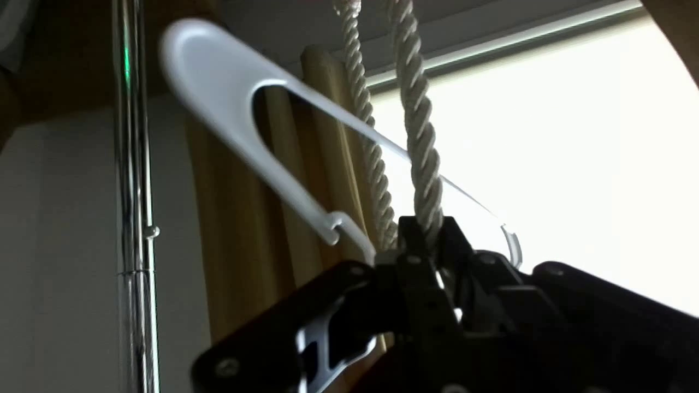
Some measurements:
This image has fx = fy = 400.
The spot at (75, 342) lies at roughly 1.5 m from the camera.
Relative to the camera, the spot at (546, 124) sits at a depth of 1.2 m.
The straight-line distance between the spot at (53, 363) and the spot at (75, 342) is 0.1 m.
Straight-line distance, the spot at (612, 210) to the spot at (326, 70): 0.9 m.
